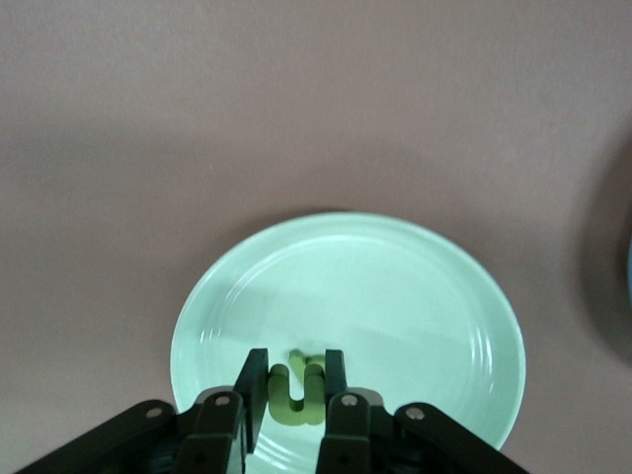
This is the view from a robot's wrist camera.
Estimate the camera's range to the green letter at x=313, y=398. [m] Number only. 0.145
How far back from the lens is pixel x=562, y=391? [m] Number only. 0.237
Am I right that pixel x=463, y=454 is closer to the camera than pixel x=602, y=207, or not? yes
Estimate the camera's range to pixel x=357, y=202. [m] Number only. 0.212
